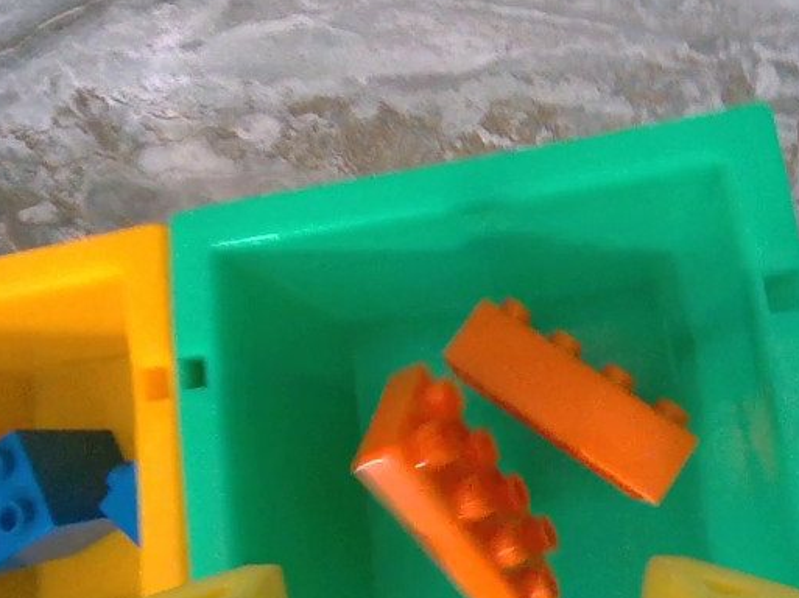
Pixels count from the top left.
Q1. After turning this image a quarter turn clockwise, is the small blue brick at 31,491 above or below the red-orange lego at 586,410?
A1. above

Q2. If a divider were set up midway between the red-orange lego at 586,410 and the small blue brick at 31,491, which compartment would the small blue brick at 31,491 end up in, from the camera's view: left or right?
A2. left

